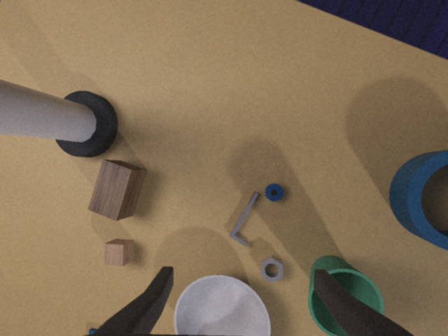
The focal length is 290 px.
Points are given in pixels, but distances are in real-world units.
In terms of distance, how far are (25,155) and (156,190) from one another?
213 mm

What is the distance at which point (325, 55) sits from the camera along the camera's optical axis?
0.341 metres

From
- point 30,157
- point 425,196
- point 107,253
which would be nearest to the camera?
point 425,196

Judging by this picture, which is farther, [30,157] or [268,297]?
[30,157]

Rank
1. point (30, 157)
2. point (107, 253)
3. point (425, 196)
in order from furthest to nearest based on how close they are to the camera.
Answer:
point (30, 157) → point (107, 253) → point (425, 196)

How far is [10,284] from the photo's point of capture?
428mm

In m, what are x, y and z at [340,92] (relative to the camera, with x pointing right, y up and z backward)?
(0.139, 0.090, -0.338)

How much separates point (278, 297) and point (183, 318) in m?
0.120

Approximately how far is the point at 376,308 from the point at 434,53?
909mm

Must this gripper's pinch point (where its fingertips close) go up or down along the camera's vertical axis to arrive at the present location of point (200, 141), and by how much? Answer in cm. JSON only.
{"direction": "up", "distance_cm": 8.8}

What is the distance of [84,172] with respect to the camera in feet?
1.326

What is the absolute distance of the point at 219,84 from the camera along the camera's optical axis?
367mm

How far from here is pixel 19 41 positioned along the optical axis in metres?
0.426

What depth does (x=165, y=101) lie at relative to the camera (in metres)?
0.381

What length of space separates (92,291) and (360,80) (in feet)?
1.464

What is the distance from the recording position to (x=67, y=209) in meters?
0.409

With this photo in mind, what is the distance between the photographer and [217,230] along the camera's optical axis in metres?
0.366

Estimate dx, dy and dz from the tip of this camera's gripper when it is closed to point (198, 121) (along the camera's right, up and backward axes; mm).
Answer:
(-42, 114, -233)

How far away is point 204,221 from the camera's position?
1.213 ft

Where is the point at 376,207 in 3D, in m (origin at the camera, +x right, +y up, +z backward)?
(0.176, -0.046, -0.330)

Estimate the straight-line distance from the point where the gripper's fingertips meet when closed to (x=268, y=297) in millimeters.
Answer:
244

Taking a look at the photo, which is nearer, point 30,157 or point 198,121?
point 198,121

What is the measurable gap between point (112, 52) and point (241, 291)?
0.361m

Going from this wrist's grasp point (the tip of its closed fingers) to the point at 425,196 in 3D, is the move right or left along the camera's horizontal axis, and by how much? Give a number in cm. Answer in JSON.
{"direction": "right", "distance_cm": 21.6}

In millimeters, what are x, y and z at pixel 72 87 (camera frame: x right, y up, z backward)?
(-215, 116, -408)

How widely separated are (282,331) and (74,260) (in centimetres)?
29.7
